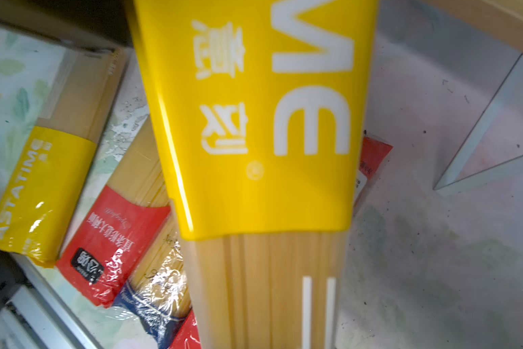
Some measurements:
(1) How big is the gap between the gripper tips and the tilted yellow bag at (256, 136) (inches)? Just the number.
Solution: 3.1
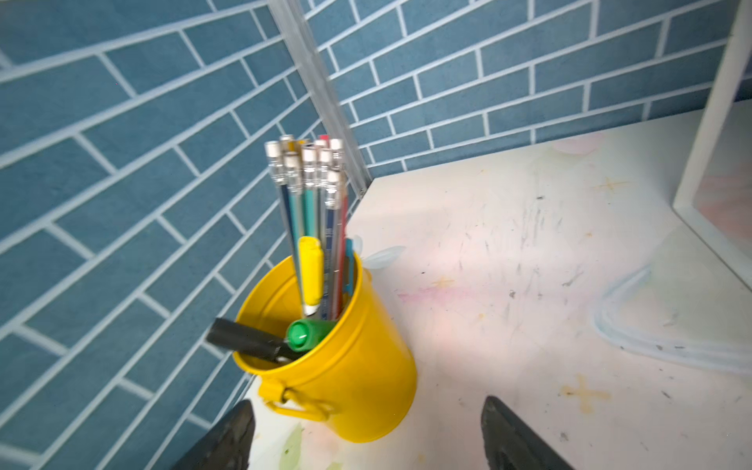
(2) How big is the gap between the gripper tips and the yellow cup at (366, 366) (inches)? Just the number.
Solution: 2.7
